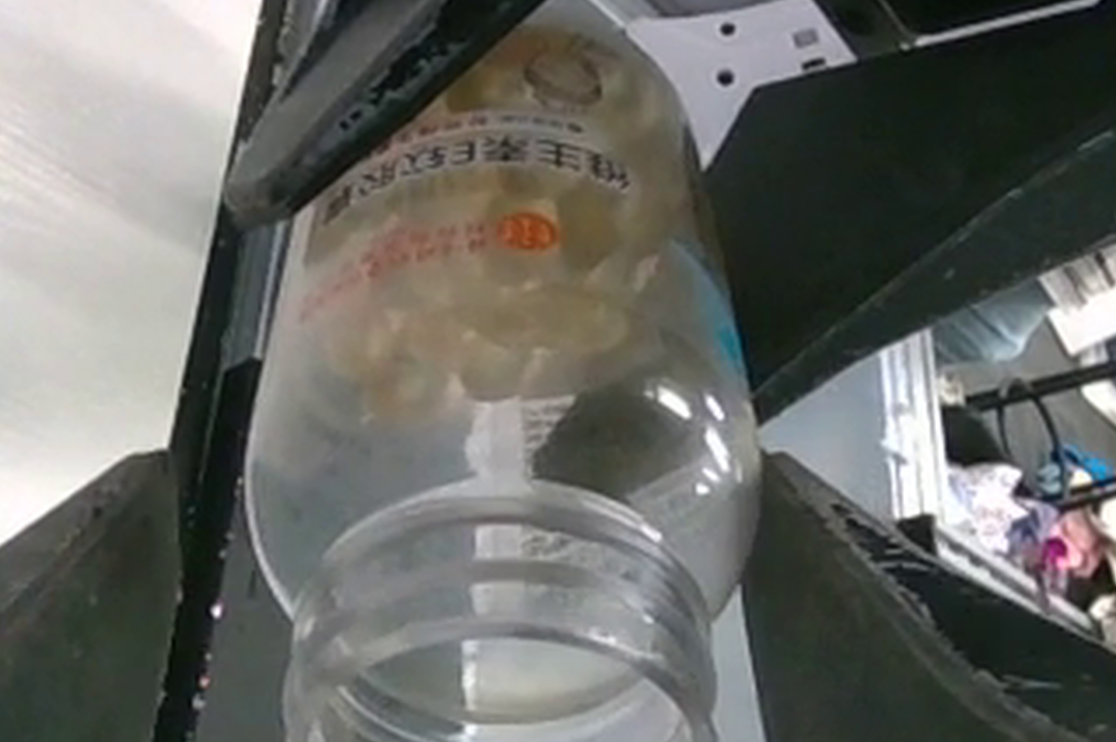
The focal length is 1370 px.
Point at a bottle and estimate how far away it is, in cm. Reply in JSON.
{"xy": [505, 428], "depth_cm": 11.5}
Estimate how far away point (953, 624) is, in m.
0.09
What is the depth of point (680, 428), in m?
0.12
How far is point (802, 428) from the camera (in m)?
0.82
